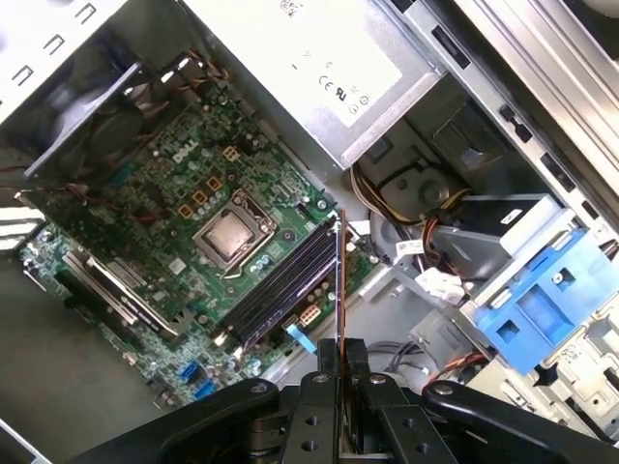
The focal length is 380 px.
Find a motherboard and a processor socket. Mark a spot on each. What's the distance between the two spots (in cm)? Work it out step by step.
Motherboard: pixel (200, 253), depth ~ 35.7 cm
Processor socket: pixel (242, 227), depth ~ 35.4 cm
Difference in the image plane ~ 4.6 cm
Depth difference = 35.7 - 35.4 = 0.3 cm
Distance = sqrt(difference in the image plane**2 + depth difference**2) = sqrt(4.6**2 + 0.3**2) = 4.6 cm
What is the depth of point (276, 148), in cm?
35.6
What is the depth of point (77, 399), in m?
0.293
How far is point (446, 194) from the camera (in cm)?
37.6
